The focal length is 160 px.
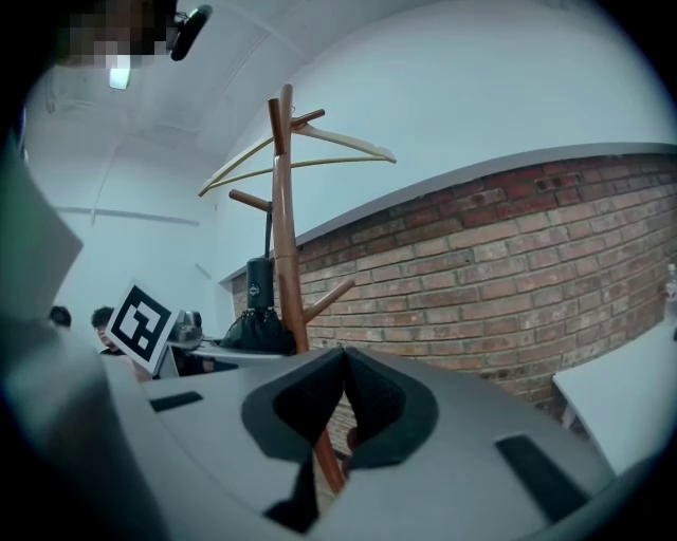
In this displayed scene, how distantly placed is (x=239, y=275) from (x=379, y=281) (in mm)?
1416

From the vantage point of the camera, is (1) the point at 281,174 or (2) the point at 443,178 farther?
(2) the point at 443,178

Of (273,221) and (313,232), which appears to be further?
(313,232)

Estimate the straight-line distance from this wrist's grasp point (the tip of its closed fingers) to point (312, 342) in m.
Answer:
0.800

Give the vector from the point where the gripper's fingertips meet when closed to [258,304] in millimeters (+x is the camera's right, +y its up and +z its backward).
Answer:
(-88, 11, -63)

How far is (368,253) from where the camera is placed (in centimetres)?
63.3

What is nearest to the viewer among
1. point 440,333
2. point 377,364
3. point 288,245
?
point 377,364

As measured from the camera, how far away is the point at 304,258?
2.813 ft

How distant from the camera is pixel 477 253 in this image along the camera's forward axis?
40.8cm

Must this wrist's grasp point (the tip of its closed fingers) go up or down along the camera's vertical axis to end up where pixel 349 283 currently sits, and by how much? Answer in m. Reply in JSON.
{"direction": "up", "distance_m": 0.031}

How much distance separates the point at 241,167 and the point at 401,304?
5.817ft

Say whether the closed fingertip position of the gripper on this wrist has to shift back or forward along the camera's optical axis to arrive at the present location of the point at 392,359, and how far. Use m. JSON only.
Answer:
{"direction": "back", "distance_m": 0.026}

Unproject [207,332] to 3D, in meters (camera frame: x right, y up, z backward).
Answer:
(-1.373, -0.659, -1.301)

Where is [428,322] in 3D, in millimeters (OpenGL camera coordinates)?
(298, -185, -490)

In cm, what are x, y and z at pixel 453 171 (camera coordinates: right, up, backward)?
(30.7, 26.6, -34.7)

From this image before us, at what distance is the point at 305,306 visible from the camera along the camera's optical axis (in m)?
0.848

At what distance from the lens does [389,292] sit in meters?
0.577

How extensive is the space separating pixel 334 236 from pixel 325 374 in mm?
690

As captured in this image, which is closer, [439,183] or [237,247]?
[439,183]

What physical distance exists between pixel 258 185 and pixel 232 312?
1.365 meters

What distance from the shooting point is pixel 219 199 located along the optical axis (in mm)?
1610

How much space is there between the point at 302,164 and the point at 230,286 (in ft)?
5.978

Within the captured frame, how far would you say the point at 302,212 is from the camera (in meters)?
0.677

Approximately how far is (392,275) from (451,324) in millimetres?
263

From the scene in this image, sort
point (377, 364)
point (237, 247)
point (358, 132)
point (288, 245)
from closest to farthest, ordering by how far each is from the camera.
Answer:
point (377, 364) < point (288, 245) < point (358, 132) < point (237, 247)

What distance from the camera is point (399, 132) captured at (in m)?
0.427

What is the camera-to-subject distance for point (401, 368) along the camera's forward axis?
6.9 cm
